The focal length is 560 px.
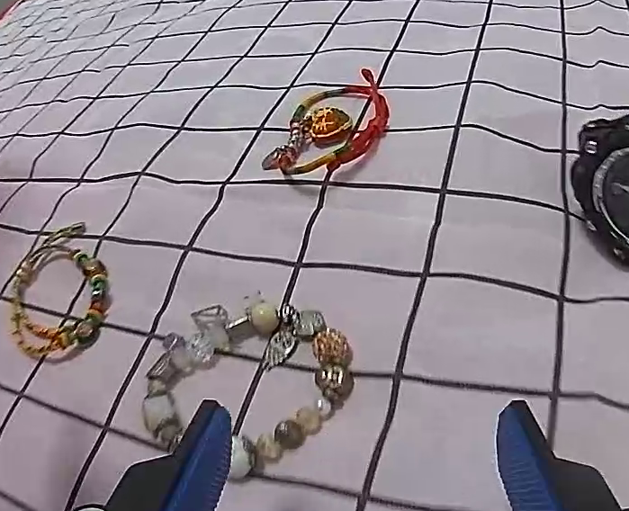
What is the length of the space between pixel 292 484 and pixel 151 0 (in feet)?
1.499

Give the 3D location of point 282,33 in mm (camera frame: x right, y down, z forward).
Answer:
(-23, -141, 333)

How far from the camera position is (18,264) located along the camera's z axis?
0.240 m

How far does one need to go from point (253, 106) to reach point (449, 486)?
21.0cm

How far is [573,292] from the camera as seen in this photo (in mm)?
165

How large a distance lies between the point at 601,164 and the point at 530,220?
0.116ft

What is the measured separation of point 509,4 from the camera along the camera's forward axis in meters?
0.310

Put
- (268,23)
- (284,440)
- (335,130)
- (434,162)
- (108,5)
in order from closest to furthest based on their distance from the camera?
(284,440) < (434,162) < (335,130) < (268,23) < (108,5)

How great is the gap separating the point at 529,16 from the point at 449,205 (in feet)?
0.581

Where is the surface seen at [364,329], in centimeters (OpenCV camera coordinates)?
(1.6, 2.4, 17.4)

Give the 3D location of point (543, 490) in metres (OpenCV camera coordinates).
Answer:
(0.039, 0.040, 0.082)

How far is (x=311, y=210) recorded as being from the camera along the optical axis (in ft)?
0.703

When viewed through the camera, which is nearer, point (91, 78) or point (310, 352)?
point (310, 352)

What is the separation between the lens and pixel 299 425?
158mm

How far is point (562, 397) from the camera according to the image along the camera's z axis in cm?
14.2

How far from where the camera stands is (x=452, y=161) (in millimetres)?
214

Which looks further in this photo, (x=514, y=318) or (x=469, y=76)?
(x=469, y=76)

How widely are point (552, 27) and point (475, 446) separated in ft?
0.823

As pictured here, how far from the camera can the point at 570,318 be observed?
15.9 centimetres

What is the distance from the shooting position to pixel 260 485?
14.8 centimetres

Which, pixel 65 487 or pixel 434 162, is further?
pixel 434 162

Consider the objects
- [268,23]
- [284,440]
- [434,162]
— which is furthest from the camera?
[268,23]
